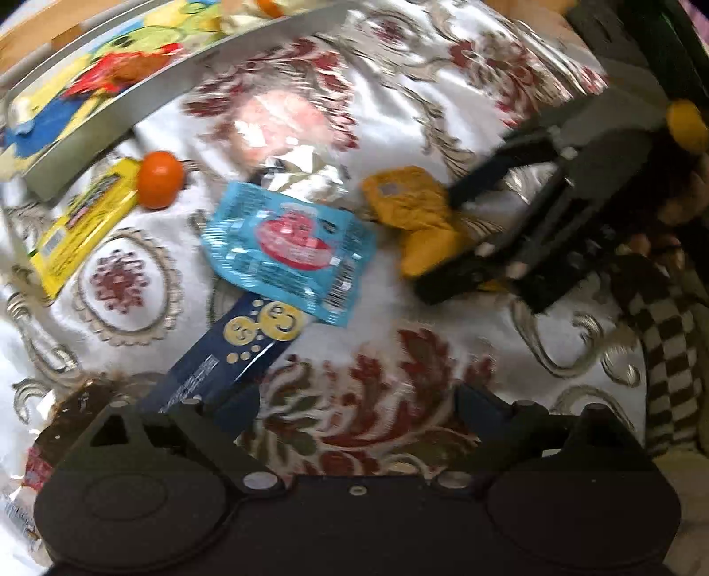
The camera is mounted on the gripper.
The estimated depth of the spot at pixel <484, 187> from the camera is 20.4 centimetres.
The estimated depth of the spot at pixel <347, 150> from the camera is 24.1 centimetres.
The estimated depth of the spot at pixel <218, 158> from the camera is 18.8 centimetres.
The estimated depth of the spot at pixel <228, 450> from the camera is 7.1 centimetres.
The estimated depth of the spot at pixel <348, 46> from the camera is 25.1 centimetres.
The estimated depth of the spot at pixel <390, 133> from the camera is 25.1 centimetres.
